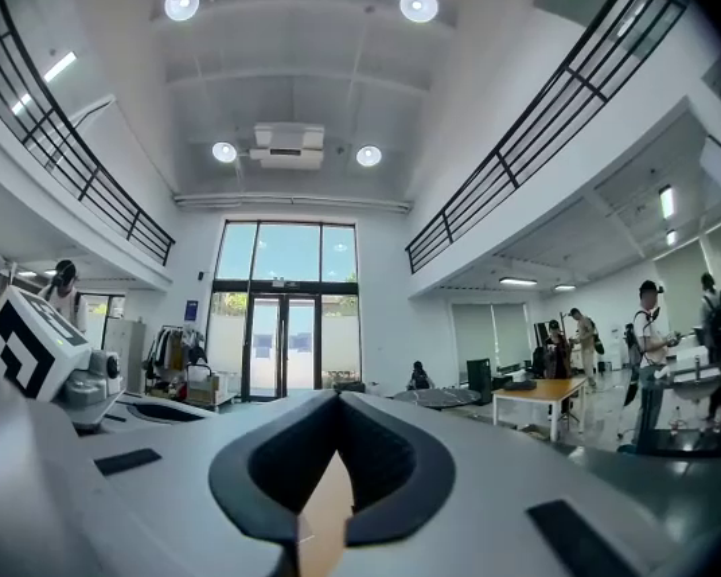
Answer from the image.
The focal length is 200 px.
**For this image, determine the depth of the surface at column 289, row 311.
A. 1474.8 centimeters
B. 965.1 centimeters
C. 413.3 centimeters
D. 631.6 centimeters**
C. 413.3 centimeters

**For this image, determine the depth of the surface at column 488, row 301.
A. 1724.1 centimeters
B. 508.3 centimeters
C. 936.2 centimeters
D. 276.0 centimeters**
B. 508.3 centimeters

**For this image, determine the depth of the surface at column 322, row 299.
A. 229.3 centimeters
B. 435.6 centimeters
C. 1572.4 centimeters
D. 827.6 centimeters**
B. 435.6 centimeters

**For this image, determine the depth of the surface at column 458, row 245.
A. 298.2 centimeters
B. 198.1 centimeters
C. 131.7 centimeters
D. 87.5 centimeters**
A. 298.2 centimeters

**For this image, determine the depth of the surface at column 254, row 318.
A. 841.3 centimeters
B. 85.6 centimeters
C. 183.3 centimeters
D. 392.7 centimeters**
D. 392.7 centimeters

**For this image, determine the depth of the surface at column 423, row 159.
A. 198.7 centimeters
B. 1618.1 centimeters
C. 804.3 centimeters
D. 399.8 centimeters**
D. 399.8 centimeters

